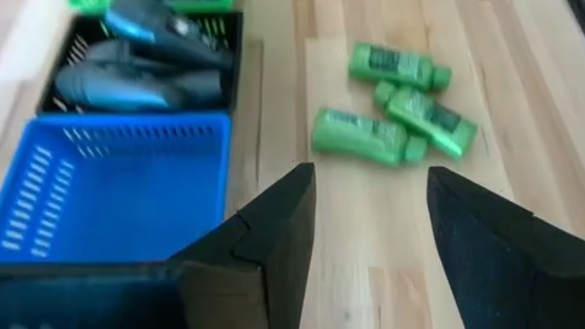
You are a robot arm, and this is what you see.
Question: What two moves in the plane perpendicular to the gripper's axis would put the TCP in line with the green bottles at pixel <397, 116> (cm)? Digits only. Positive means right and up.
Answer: (4.4, -7.2)

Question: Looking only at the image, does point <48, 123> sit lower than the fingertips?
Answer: no

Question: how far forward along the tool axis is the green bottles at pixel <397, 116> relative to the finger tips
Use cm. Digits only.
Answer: 24.4

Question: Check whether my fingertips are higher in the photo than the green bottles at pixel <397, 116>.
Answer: no

